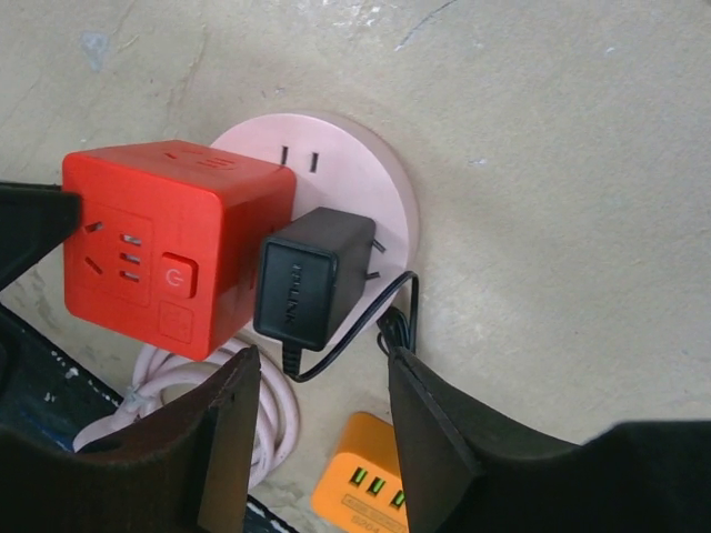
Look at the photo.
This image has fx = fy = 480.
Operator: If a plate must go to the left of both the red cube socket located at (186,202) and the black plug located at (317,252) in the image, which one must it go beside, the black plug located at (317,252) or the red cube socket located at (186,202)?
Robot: The red cube socket.
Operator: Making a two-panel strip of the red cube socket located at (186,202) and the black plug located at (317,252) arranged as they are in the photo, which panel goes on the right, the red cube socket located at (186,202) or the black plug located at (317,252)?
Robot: The black plug.
